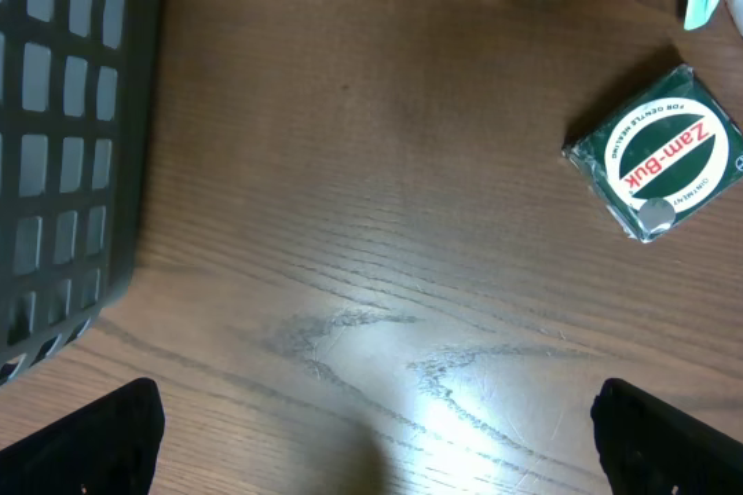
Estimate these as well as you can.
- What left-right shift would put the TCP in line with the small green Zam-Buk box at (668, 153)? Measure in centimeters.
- 14.3 centimeters right
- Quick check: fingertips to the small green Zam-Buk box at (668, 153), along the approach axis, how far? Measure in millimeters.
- About 142 millimeters
